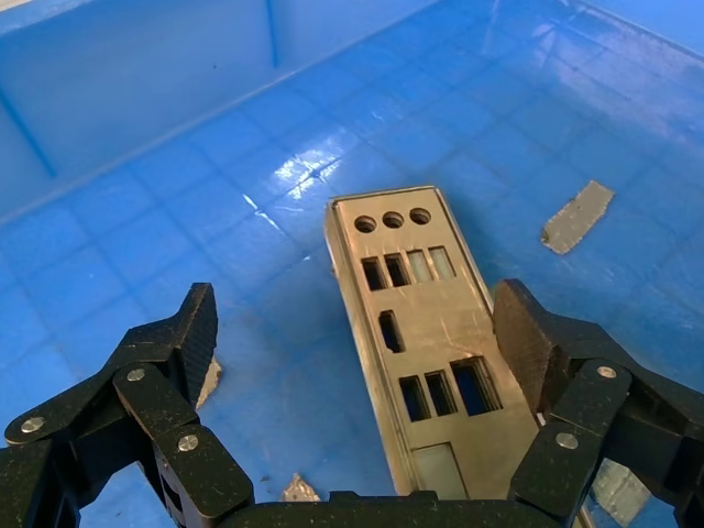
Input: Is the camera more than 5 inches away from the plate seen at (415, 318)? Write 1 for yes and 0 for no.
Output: 1
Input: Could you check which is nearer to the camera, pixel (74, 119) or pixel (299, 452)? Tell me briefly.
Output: Closer: pixel (299, 452)
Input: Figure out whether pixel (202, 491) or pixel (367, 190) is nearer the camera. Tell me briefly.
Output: Should be pixel (202, 491).
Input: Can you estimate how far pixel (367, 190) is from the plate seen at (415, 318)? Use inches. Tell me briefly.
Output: It's about 3.1 inches.
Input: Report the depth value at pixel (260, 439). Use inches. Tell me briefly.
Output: 6.2 inches from the camera.
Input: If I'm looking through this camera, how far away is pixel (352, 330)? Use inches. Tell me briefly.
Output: Pixel (352, 330) sits about 6.8 inches away.
